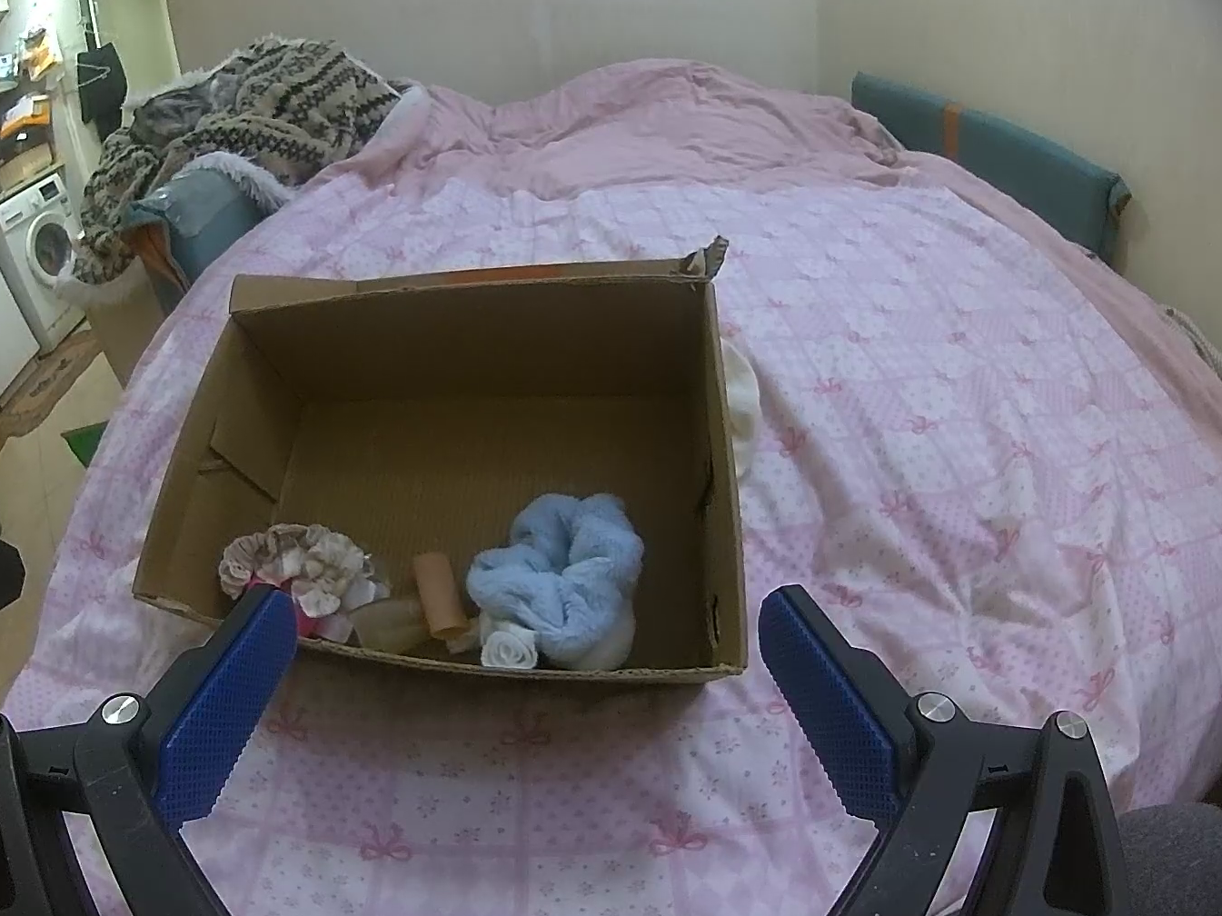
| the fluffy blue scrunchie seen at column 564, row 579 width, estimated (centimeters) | 7.3 |
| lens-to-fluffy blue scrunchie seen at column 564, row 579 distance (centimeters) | 24.7 |
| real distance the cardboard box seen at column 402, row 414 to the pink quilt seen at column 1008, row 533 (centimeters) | 41.2 |
